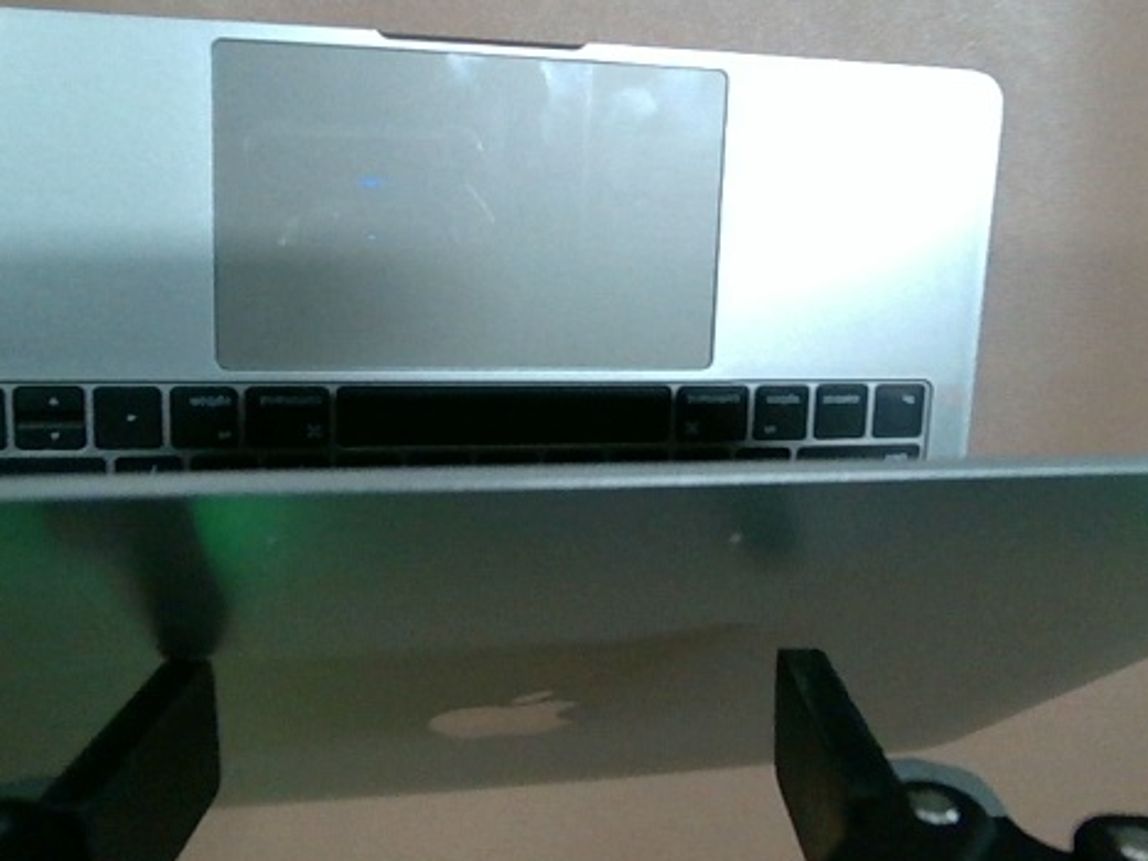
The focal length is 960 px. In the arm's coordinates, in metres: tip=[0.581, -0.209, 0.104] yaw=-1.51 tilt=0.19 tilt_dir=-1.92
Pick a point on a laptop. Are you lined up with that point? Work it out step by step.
Laptop: at (151, 244)
Spot straight below the gripper: (498, 665)
Offset right in the picture ≈ -0.075 m
Offset up in the picture ≈ 0.069 m
Picture right, in the arm's axes = (cos(yaw), sin(yaw)) = (cos(-1.51), sin(-1.51)) = (0.061, -0.998)
Picture up, in the arm's axes = (-sin(yaw), cos(yaw)) = (0.998, 0.061)
Move = offset right × picture right + offset up × picture up = -0.075 × (0.061, -0.998) + 0.069 × (0.998, 0.061) = (0.064, 0.079) m
Target = tip + move = (0.581, -0.209) + (0.064, 0.079) = (0.645, -0.130) m
Distance to move = √(0.064² + 0.079²) = 0.102 m
Lined up (within 0.02 m)? 0.102 ≥ 0.02, so no
